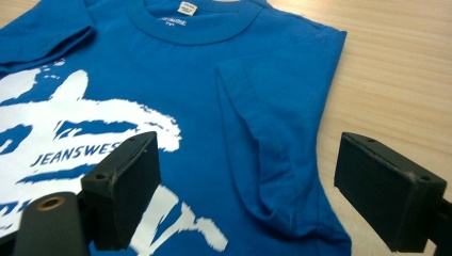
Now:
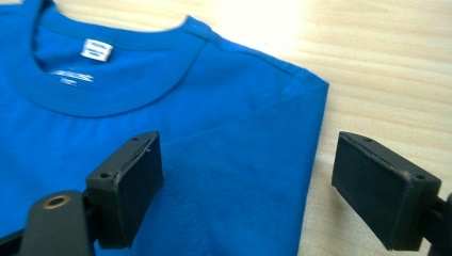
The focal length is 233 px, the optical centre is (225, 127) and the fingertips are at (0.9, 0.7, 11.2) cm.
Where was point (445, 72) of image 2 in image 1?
[430, 38]
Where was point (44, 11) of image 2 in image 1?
out of view
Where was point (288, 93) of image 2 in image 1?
[318, 37]
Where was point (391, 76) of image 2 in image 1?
[391, 38]
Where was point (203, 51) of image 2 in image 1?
[261, 13]
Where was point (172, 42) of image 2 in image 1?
[240, 6]
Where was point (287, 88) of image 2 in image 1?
[317, 35]
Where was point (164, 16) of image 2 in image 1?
out of view
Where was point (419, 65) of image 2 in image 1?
[411, 33]
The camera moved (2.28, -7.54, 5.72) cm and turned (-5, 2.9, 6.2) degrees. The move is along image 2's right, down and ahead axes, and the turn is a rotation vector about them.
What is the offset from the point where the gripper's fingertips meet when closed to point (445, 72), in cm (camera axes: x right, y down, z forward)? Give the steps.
Match in image 1: (430, 38)
Lens distortion: small
Without the rotation = (430, 38) rotated by (5, -2.9, -6.2) degrees = (406, -3)
Disparity in y = -3 − 72 = -75 px
Pixels from centre = -3 − 127 = -130 px
Depth = (focal length × move down − pixels from centre × move ahead) ÷ disparity = (233 × (-7.54) − (-130) × 5.72) ÷ (-75) = (-1756.82 − (-743.6)) ÷ (-75) = -1013.22 ÷ (-75) = 13.5 cm
Right of the camera = (x − centre x) × depth ÷ focal length = (445 − 225) × 13.5 ÷ 233 = 12.7 cm
Down from the camera = (y − centre y) × depth ÷ focal length = (72 − 127) × 13.5 ÷ 233 = -3.2 cm
Offset = (right, down, depth) − fingertips = (12.7, -3.2, 13.5) − (0.9, 0.7, 11.2) = (11.8, -3.9, 2.3) cm
Would closing now pinch that exact spot? no
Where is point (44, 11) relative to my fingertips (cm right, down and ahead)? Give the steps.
Match in image 1: out of view, so can't triangulate
Depth by eye ≈ 16.7 cm
Right of the camera ≈ -13.2 cm
Down from the camera ≈ -8.5 cm
Offset = (right, down, depth) − fingertips = (-13.2, -8.5, 16.7) − (0.9, 0.7, 11.2) = (-14.1, -9.2, 5.5) cm
Would closing now pinch that exact spot? no
